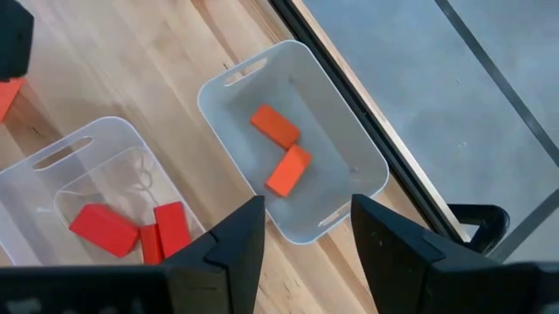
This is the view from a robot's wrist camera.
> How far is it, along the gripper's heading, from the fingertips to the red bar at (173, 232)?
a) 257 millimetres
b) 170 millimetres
b
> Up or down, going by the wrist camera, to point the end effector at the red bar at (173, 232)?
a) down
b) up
a
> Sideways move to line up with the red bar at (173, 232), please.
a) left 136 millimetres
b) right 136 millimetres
a
